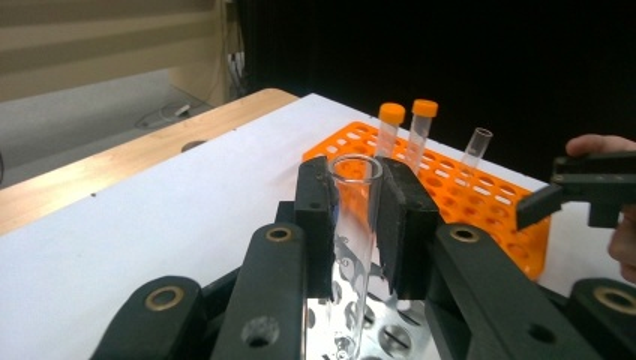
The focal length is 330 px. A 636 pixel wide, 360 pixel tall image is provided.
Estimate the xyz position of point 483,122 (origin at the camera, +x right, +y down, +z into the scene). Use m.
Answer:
(0.525, -0.183, 1.024)

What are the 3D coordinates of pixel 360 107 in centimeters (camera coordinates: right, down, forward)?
(17.3, -29.3, 130.6)

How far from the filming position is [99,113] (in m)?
1.814

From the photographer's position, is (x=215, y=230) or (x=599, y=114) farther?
(x=599, y=114)

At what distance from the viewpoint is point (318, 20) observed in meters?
1.279

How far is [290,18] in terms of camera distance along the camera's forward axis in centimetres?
134.2

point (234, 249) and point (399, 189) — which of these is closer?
point (399, 189)

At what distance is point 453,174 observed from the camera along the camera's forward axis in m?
0.354

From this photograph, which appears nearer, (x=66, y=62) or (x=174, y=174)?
(x=174, y=174)

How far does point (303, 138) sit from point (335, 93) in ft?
3.083

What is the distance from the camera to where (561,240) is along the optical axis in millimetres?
358

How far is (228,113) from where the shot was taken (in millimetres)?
559

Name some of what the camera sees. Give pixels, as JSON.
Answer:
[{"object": "clear tube", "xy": [354, 225]}]

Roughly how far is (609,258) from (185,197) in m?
0.456

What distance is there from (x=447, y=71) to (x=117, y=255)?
3.429 feet

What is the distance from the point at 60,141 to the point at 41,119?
0.245 metres

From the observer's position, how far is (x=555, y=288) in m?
0.307

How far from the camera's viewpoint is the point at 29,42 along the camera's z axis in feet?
3.842
